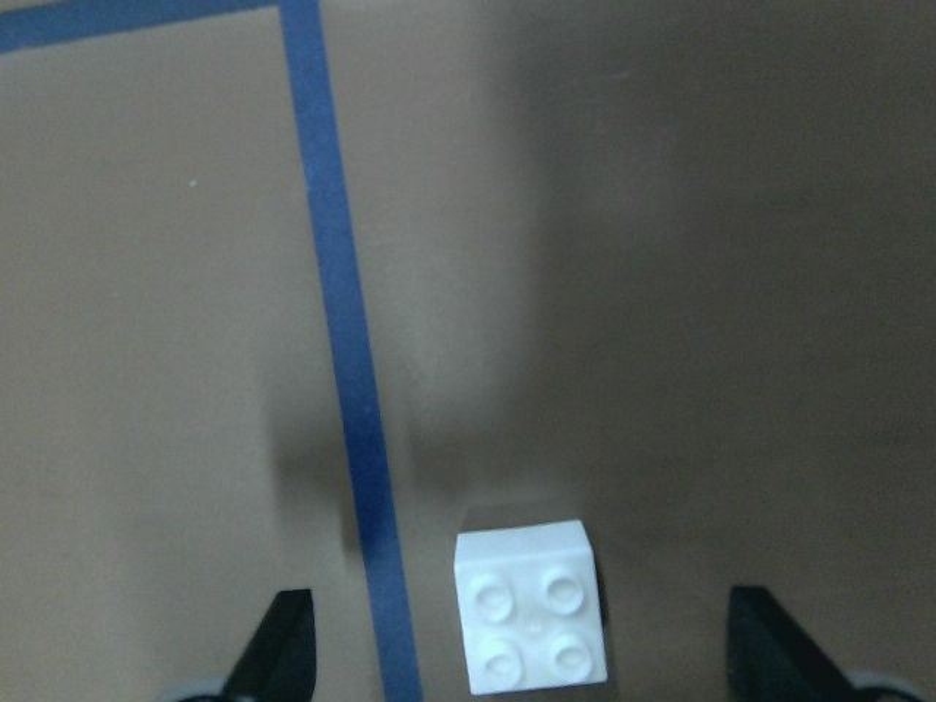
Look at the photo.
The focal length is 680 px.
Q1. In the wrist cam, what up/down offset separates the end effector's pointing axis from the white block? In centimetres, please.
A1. up: 0.2

